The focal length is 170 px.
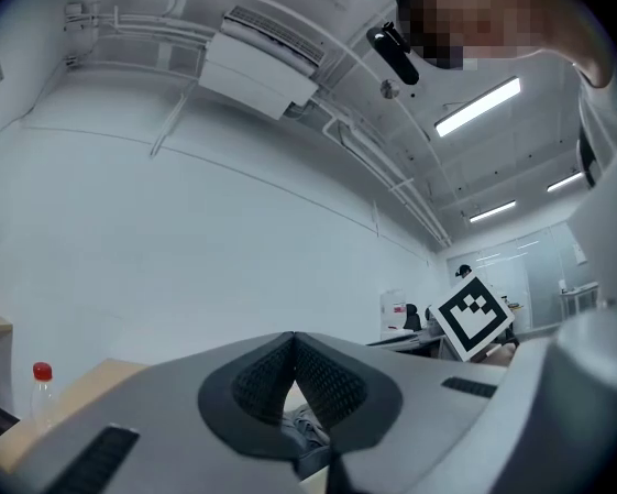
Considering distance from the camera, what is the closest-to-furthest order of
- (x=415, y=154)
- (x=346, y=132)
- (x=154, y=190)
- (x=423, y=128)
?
(x=154, y=190), (x=346, y=132), (x=423, y=128), (x=415, y=154)

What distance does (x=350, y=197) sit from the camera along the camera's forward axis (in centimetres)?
216.5

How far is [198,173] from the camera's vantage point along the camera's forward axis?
1.015 meters

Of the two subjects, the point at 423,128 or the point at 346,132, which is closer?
the point at 346,132

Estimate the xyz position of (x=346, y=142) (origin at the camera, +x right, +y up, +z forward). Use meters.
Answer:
(0.434, 1.142, 1.648)

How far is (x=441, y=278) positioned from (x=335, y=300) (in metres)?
4.779

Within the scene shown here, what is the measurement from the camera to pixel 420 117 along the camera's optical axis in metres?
2.011

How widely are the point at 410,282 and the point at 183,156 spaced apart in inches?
139.31

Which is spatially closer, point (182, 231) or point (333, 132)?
point (182, 231)

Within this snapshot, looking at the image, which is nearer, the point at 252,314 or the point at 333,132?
the point at 252,314

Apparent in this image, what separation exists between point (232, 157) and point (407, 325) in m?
2.987

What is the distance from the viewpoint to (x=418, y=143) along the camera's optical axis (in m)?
2.553

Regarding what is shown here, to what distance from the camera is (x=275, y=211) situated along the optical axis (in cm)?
134.9

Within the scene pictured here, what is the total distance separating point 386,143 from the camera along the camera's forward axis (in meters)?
2.137

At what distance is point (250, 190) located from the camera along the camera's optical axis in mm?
1250

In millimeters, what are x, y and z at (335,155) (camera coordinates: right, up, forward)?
(425, 1364, 2315)

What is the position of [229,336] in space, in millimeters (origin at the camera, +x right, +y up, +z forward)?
(-476, -546, 869)

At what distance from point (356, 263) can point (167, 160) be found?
1996 millimetres

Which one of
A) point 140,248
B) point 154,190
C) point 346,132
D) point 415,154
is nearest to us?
point 140,248

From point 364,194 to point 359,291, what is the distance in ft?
4.966

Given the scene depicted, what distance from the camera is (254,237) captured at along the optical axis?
46.01 inches

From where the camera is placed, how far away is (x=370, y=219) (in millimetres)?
2327

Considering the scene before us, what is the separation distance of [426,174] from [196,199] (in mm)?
4341
